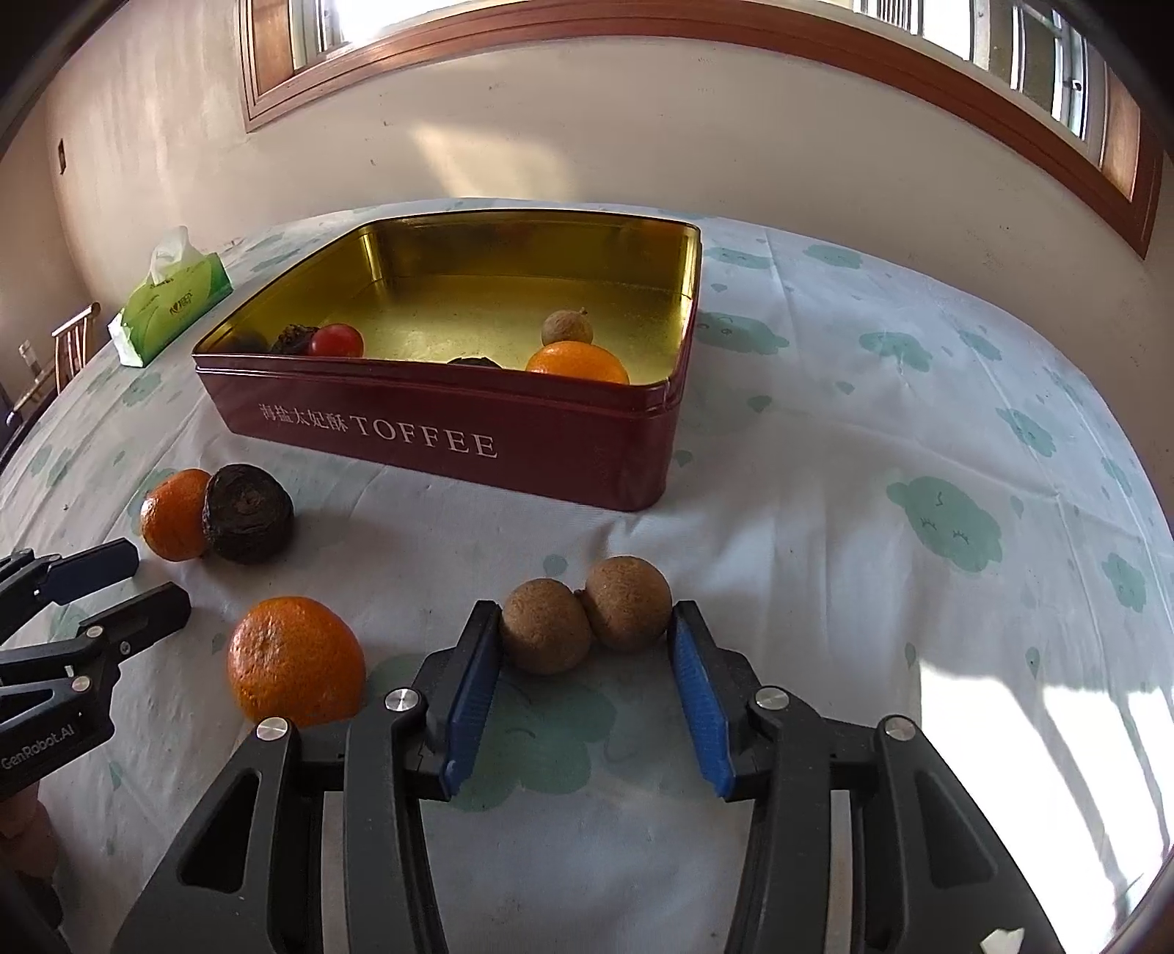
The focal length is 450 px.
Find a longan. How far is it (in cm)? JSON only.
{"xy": [567, 327], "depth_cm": 19.5}
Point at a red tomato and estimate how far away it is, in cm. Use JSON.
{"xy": [336, 342], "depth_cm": 19.1}
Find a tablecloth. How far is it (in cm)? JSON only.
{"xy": [844, 478], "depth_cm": 16.0}
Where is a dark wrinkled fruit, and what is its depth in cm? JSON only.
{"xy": [250, 514], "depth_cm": 12.8}
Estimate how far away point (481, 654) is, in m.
0.094
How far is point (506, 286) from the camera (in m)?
0.267
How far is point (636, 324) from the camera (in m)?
0.234
